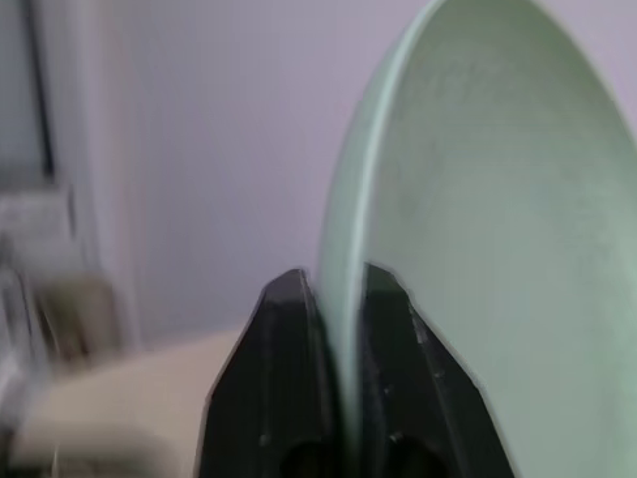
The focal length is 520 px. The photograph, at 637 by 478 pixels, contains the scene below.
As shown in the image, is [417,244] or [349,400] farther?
[417,244]

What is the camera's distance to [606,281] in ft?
0.64

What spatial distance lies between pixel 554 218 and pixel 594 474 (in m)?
0.08

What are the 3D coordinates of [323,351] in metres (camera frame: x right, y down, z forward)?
(0.001, 0.015, 0.068)

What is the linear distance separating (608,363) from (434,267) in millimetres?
96

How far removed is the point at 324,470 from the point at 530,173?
5.47 inches

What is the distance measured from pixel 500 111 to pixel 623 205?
0.07 metres

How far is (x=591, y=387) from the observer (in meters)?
0.18

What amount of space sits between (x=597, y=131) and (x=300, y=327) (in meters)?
0.16

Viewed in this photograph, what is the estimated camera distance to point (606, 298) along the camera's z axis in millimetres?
193

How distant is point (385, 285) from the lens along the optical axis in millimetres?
77

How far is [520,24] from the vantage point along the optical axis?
140mm

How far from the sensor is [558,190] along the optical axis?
181 mm

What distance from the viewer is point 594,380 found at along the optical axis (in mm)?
182

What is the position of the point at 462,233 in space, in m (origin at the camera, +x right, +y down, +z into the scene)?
(0.039, -0.002, 0.144)

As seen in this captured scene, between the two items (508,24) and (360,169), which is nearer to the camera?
(360,169)

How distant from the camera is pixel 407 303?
7.5 centimetres

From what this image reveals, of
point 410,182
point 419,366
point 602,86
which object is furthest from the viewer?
point 602,86

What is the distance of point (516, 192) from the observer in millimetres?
165

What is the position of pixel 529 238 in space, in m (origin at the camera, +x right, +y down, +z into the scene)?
(0.067, 0.000, 0.170)

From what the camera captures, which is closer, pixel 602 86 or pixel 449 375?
pixel 449 375

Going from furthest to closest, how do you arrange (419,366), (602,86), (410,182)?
1. (602,86)
2. (410,182)
3. (419,366)
